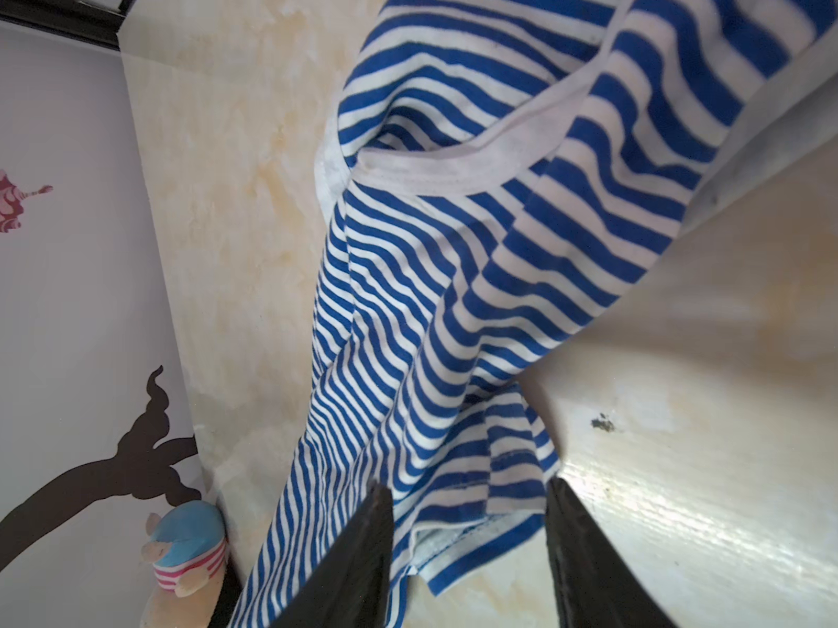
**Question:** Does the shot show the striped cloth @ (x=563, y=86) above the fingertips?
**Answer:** yes

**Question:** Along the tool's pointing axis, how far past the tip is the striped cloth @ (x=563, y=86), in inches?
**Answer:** approx. 2.3 in

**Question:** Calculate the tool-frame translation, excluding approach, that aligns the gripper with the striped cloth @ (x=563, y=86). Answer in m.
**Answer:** right: 0.027 m and up: 0.095 m

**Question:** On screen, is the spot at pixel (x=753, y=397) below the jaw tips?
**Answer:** no

